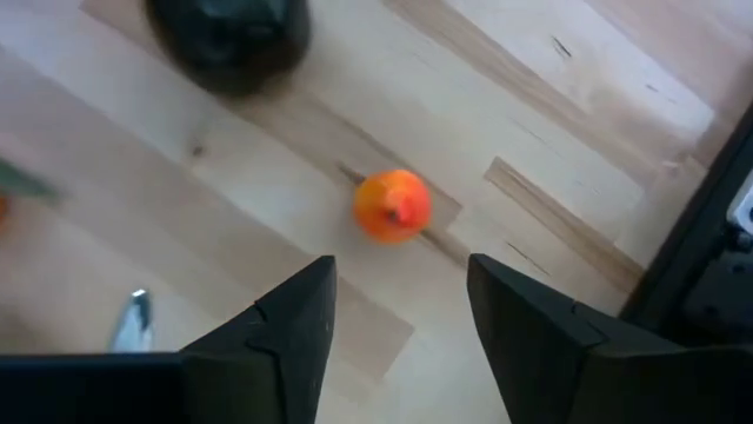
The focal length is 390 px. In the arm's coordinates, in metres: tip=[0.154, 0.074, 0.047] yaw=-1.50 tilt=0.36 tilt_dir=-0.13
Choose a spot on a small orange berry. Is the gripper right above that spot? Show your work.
Small orange berry: pixel (391, 205)
Where the gripper would land: (387, 248)
Gap right in the picture ≈ -0.002 m
Gap up in the picture ≈ 0.020 m
Picture right, in the arm's axes = (cos(yaw), sin(yaw)) = (cos(-1.50), sin(-1.50)) = (0.071, -0.997)
Picture up, in the arm's axes = (-sin(yaw), cos(yaw)) = (0.997, 0.071)
Move = gap right × picture right + gap up × picture up = -0.002 × (0.071, -0.997) + 0.020 × (0.997, 0.071) = (0.020, 0.003) m
Target = tip + move = (0.154, 0.074) + (0.020, 0.003) = (0.174, 0.077) m
Length of the move = √(0.020² + 0.003²) = 0.02022 m
Lined up (within 0.02 m)? 0.02022 ≥ 0.02, so no
